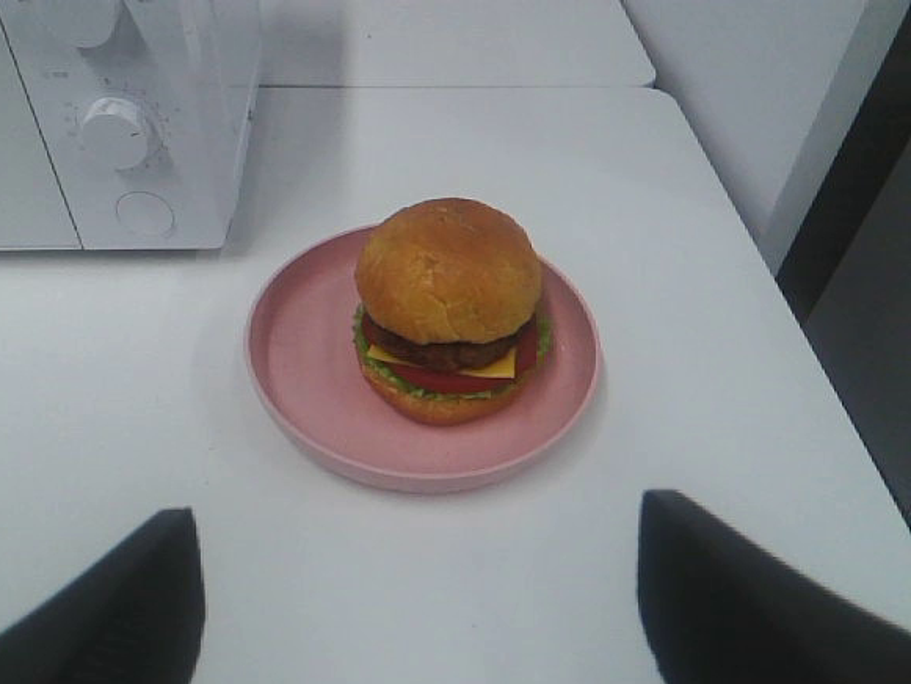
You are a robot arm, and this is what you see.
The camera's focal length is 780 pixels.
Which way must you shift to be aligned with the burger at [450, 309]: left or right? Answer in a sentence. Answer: To grasp the burger at [450, 309], the jaws have to slide right.
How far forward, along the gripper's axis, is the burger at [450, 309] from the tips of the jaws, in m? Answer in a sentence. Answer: The approach depth from the fingertips to the burger at [450, 309] is about 0.271 meters.
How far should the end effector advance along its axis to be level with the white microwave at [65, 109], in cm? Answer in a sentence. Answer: Ignoring sideways offset, the white microwave at [65, 109] is ahead of the fingertips along the approach axis by 36.6 centimeters.
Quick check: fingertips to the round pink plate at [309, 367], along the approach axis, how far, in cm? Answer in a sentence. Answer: Along the gripper's pointing direction, the round pink plate at [309, 367] lies ahead of the fingertips by 32.6 centimeters.
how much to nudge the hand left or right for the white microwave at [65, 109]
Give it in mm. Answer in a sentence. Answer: Measured left/right from the fingertips, the white microwave at [65, 109] sits 186 millimeters left.
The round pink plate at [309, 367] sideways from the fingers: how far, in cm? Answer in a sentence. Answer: Laterally, the round pink plate at [309, 367] lies away from the gripper tips by 5.2 centimeters left.
